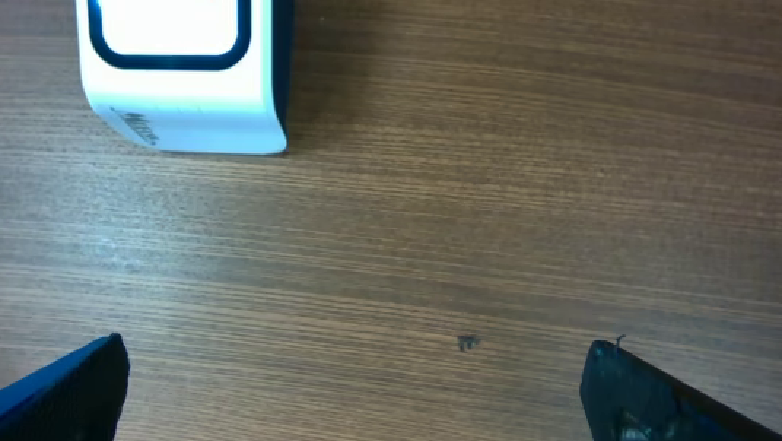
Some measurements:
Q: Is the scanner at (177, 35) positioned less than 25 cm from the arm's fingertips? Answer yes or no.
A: Yes
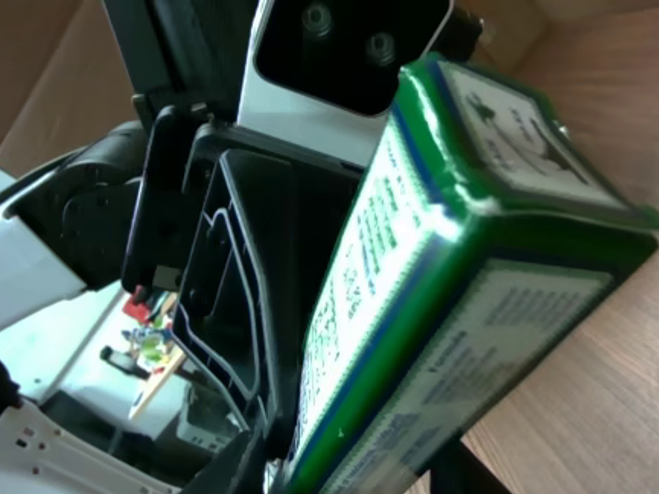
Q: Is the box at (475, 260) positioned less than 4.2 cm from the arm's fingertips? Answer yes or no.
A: No
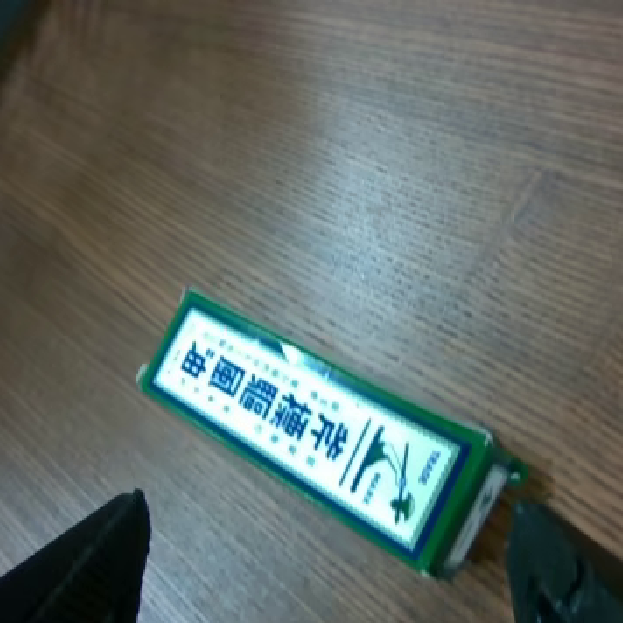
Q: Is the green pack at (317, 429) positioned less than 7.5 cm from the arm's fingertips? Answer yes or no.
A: Yes
